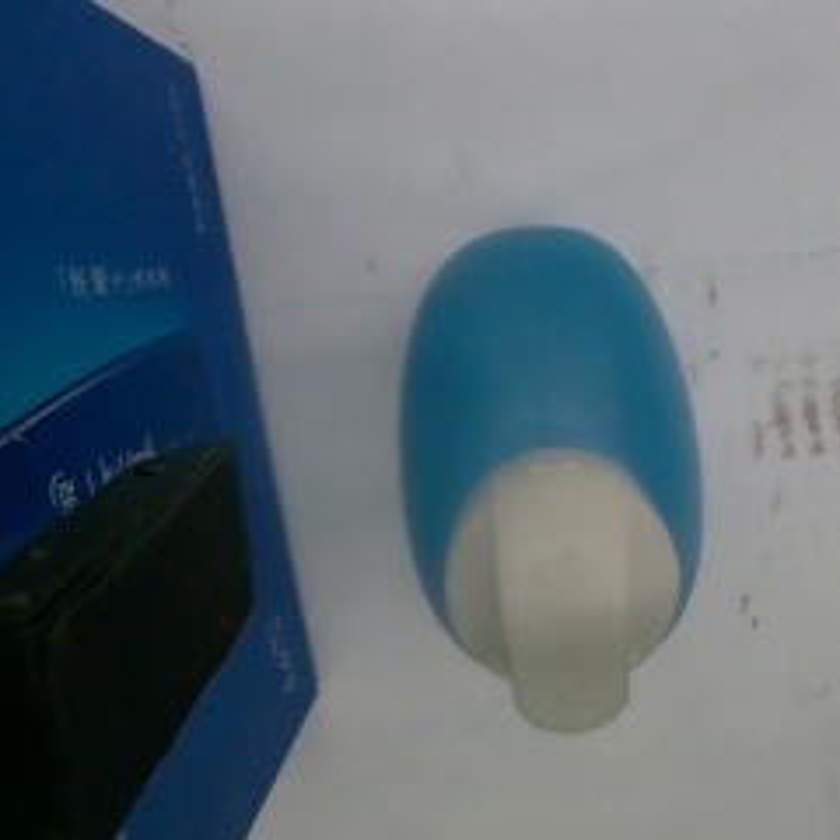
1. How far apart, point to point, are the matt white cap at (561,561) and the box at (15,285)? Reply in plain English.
approx 13.0 cm
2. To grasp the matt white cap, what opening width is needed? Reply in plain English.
Around 3.3 cm across.
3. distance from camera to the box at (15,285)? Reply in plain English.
Close to 15.5 cm.
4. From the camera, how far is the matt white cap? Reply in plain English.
Close to 10.3 cm.
